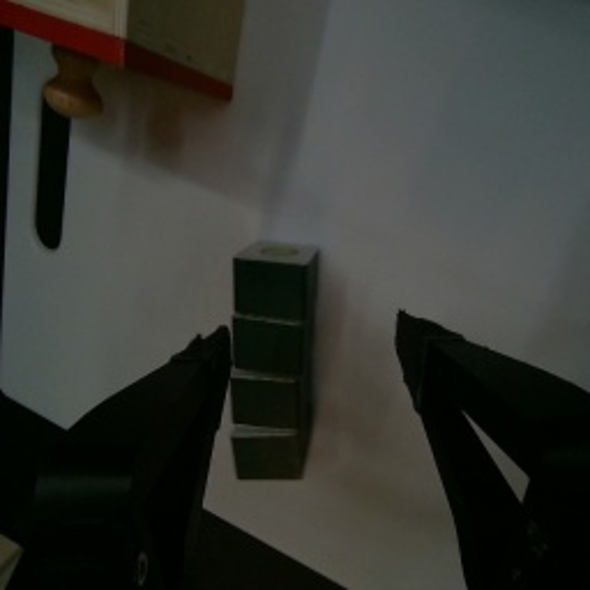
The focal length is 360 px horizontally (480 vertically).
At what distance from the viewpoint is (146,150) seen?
0.219m

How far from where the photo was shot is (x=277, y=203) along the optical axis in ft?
0.672

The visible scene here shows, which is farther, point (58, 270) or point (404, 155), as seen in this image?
point (58, 270)

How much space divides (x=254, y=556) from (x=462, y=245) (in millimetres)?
206

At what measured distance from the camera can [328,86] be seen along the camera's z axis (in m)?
0.188

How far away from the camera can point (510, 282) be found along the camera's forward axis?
0.181m

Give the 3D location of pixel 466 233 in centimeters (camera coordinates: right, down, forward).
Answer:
(8.7, -2.3, 18.2)

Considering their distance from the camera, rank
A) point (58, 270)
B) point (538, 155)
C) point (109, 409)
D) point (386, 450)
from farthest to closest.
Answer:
point (58, 270), point (386, 450), point (538, 155), point (109, 409)

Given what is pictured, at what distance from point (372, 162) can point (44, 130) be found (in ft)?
0.692

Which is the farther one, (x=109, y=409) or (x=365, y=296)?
(x=365, y=296)

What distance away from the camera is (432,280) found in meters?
0.190

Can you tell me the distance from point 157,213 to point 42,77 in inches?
3.94

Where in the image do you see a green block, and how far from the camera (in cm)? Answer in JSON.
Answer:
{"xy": [268, 369], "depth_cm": 17.7}

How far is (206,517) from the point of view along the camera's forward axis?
0.259 metres

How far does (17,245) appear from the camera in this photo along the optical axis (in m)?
0.257

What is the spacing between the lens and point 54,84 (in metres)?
0.160

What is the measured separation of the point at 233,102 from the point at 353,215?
82mm

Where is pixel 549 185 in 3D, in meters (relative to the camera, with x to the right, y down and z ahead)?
(0.120, -0.039, 0.169)
